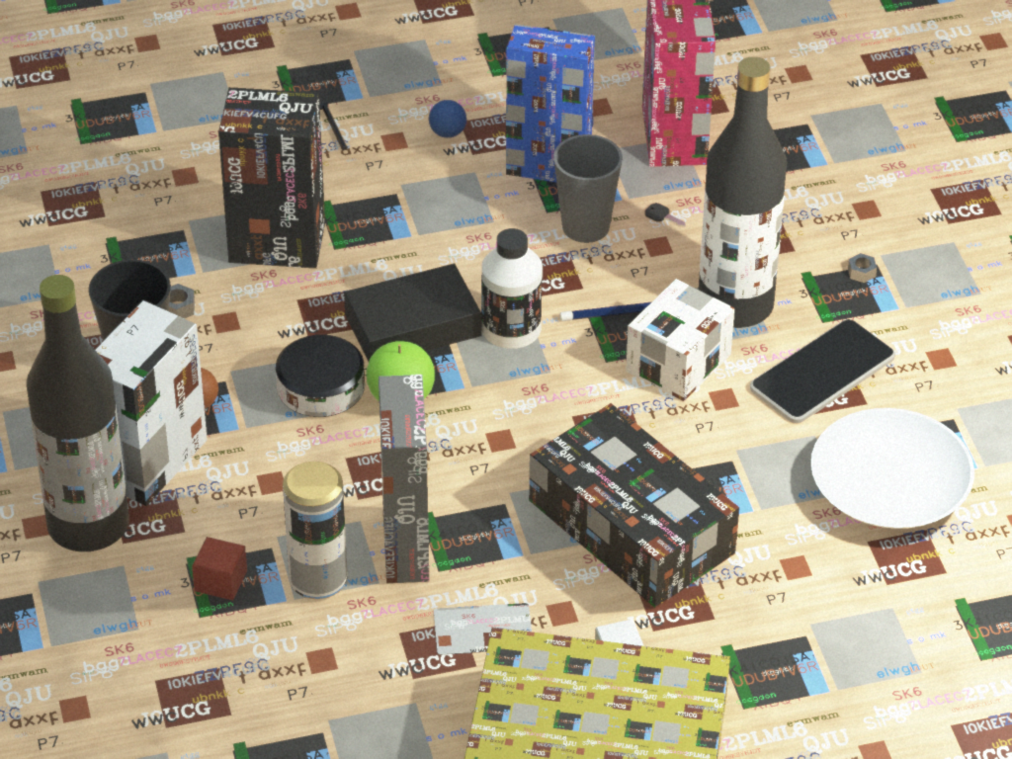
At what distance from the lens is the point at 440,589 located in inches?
114.21

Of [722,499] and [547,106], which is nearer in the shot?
[722,499]

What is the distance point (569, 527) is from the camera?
9.642 ft

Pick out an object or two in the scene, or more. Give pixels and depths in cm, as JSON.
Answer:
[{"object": "bottle", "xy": [511, 292], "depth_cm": 306.4}, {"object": "box", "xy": [633, 504], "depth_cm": 288.7}]

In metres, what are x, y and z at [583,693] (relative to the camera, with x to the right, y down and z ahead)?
(0.067, 0.269, 2.742)

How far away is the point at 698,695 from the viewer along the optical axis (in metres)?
2.741

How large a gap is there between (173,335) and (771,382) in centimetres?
58.4

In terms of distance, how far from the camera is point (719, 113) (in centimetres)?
336.6

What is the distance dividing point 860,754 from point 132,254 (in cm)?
92.8

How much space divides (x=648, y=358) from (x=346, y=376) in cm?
29.0

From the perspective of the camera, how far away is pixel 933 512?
9.698 feet

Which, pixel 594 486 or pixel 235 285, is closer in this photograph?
pixel 594 486

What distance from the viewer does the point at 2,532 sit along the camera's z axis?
2947 mm

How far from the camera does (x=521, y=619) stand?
287.6 cm

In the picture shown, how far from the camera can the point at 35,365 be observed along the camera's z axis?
280.4 centimetres

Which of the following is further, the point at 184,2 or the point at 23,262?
the point at 184,2

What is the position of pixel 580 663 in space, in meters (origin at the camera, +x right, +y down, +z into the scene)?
(0.065, 0.246, 2.765)

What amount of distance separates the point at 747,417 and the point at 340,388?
0.390m
